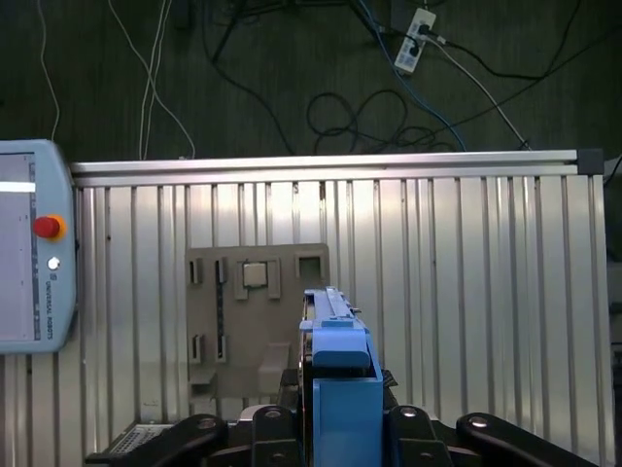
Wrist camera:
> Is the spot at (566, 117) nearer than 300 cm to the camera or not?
Yes.
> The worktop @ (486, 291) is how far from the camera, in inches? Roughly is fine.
22
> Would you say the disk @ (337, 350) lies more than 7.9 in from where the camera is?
No.
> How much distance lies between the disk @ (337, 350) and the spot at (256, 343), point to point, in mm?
458
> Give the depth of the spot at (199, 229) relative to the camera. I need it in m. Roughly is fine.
0.57
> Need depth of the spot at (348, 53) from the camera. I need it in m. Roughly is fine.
1.42
